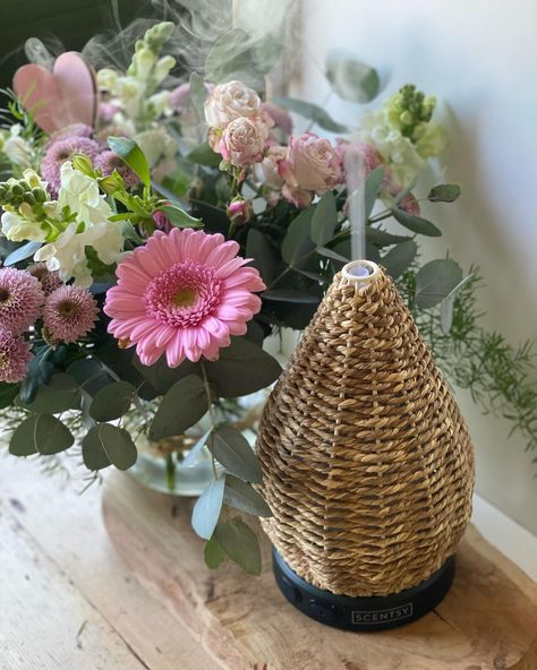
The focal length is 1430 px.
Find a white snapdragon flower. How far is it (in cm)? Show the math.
Pixel: (82, 230)
Edge pixels: (78, 284), (85, 174)
Span in pixels = √((85 - 78)² + (284 - 174)²) = 110 px
Actual span ≈ 7.1 cm
Distance = focal length · actual span / span in pixels = 1430 · 7.1 / 110 = 92.3 cm
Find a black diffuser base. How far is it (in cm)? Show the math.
Pixel: (363, 606)
Edge pixels: (283, 594), (437, 601)
Span in pixels = √((437 - 283)² + (601 - 594)²) = 154 px
Actual span ≈ 11.1 cm
Distance = focal length · actual span / span in pixels = 1430 · 11.1 / 154 = 103.1 cm
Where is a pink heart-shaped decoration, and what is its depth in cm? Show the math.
Pixel: (58, 92)
Edge pixels: (14, 85), (96, 99)
Span in pixels = √((96 - 14)² + (99 - 85)²) = 83 px
Actual span ≈ 6.4 cm
Distance = focal length · actual span / span in pixels = 1430 · 6.4 / 83 = 110.3 cm
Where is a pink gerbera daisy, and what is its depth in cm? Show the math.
Pixel: (182, 297)
Edge pixels: (110, 321), (257, 272)
Span in pixels = √((257 - 110)² + (321 - 272)²) = 155 px
Actual span ≈ 9.7 cm
Distance = focal length · actual span / span in pixels = 1430 · 9.7 / 155 = 89.5 cm
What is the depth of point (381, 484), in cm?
92.6
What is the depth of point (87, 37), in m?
1.077
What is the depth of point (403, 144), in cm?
107.3
